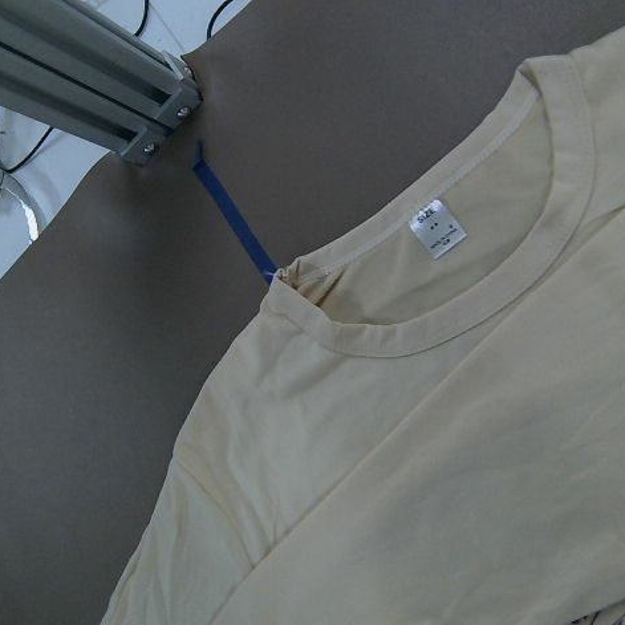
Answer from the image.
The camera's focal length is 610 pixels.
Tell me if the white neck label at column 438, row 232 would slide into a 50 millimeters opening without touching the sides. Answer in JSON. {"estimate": true}
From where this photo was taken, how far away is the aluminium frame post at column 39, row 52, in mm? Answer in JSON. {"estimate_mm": 301}
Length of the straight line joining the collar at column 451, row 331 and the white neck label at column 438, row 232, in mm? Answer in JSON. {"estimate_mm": 52}
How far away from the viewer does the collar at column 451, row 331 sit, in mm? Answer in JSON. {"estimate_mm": 319}
